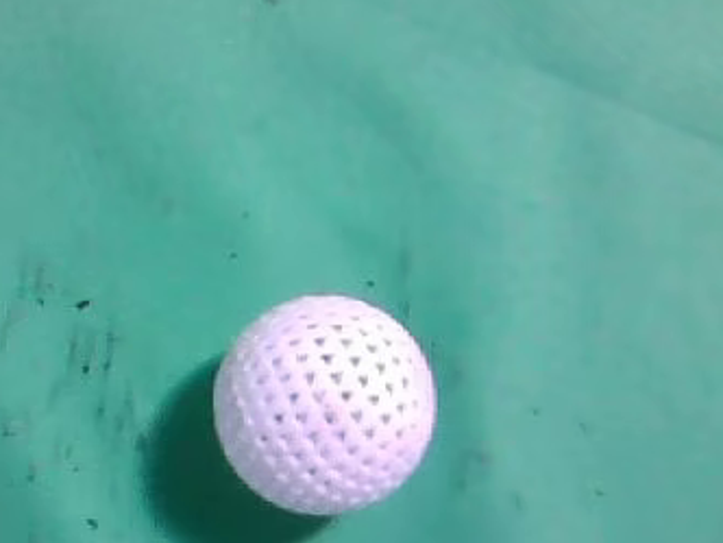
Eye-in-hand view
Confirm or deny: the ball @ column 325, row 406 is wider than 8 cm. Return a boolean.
False
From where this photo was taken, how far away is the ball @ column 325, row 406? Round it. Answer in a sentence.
That's 18 cm.
